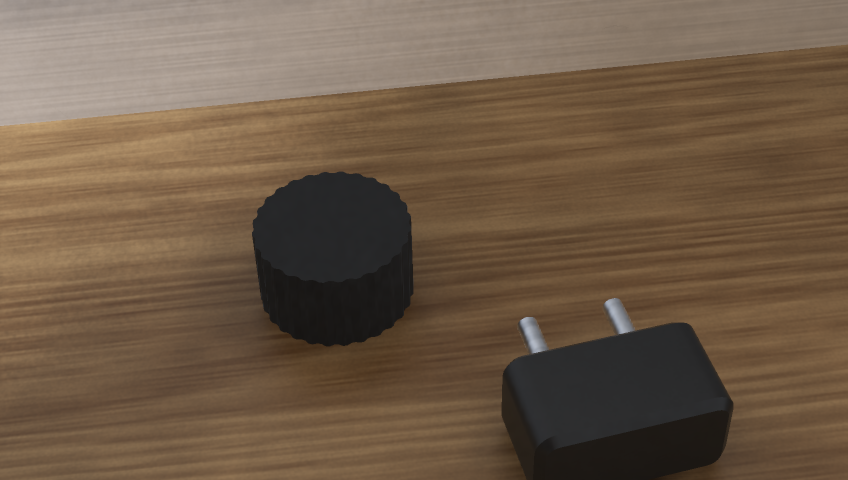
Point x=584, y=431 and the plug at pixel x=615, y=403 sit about 9 mm from each other.
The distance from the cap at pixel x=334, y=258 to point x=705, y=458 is 87 mm.
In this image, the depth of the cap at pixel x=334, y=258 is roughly 311 mm.
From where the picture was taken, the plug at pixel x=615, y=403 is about 280 mm away.
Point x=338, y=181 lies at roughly 328 mm from the camera.
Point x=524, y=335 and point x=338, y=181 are 56 mm apart.
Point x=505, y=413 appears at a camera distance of 296 mm.
